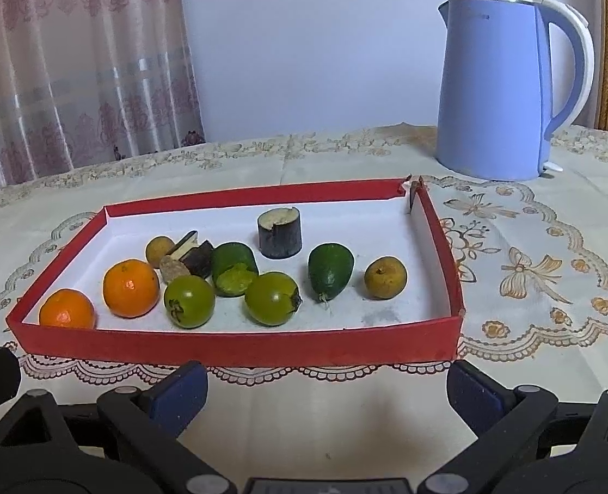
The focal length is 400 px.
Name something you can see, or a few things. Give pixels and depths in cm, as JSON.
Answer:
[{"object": "red tray", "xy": [245, 348], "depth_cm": 21.8}]

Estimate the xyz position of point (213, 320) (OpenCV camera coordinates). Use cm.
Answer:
(-6.2, 5.0, 27.0)

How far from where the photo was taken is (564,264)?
0.286 m

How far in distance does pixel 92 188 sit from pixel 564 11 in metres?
0.663

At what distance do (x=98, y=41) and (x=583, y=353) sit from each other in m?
1.261

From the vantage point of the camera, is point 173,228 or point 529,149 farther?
point 529,149

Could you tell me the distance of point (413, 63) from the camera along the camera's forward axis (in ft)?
3.228

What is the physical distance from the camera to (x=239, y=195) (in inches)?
14.90

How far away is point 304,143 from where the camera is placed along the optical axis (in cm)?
60.5

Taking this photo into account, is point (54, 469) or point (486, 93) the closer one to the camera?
point (54, 469)

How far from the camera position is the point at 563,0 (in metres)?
0.699

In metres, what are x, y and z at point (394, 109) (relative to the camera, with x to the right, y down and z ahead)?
(0.247, -0.386, 1.071)

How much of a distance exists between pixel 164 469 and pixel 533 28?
0.503 meters

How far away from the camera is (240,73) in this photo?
1.197m

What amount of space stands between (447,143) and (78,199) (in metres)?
0.508

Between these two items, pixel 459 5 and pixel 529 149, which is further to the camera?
pixel 529 149

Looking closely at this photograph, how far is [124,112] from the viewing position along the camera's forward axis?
3.678 feet

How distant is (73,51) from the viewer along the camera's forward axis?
0.871m
